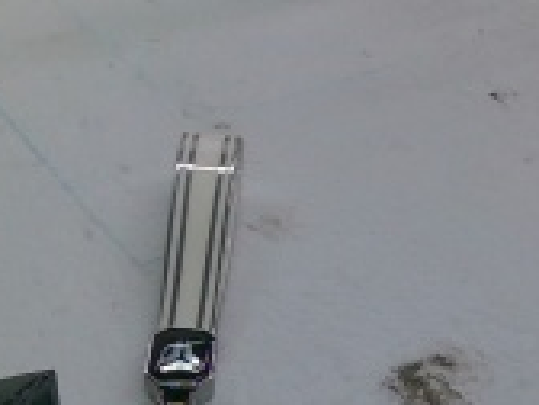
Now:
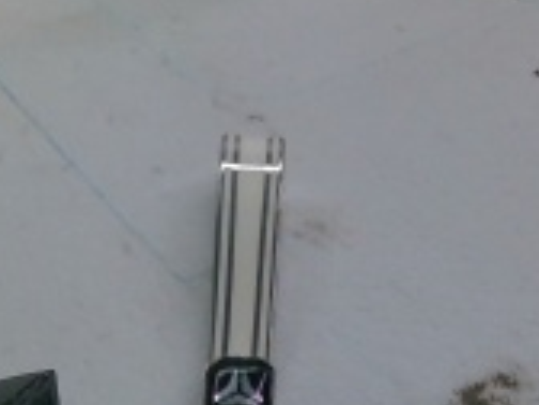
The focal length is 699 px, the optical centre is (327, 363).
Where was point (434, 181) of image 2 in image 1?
[387, 185]
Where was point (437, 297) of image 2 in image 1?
[382, 286]
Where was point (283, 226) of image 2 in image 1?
[235, 219]
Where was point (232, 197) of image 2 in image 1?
[186, 192]
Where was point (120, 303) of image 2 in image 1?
[77, 282]
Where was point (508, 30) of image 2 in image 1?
[468, 57]
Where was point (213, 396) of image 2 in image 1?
[156, 362]
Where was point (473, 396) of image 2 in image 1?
[409, 374]
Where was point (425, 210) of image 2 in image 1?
[376, 210]
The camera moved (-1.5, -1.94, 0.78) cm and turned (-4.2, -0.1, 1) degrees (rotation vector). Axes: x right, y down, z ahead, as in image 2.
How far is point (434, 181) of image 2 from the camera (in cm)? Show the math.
Match in image 1: (387, 185)
Lens distortion: small
With the camera's turn undone = (387, 185) rotated by (4.2, 0.1, -1) degrees = (386, 128)
Shift in y = 128 - 181 = -53 px
Pixels from centre = 128 - 363 = -235 px
Depth = (focal length * move down - pixels from centre * move ahead) / shift = (699 * (-1.94) - (-235) * 0.78) / (-53) = (-1356.06 - (-183.3)) / (-53) = -1172.76 / (-53) = 22.1 cm
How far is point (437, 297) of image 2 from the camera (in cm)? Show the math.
Match in image 1: (382, 286)
Lens distortion: small
With the camera's turn undone = (382, 286) rotated by (4.2, 0.1, -1) degrees = (382, 233)
Shift in y = 233 - 297 = -64 px
Pixels from centre = 233 - 363 = -130 px
Depth = (focal length * move down - pixels from centre * move ahead) / shift = (699 * (-1.94) - (-130) * 0.78) / (-64) = (-1356.06 - (-101.4)) / (-64) = -1254.66 / (-64) = 19.6 cm
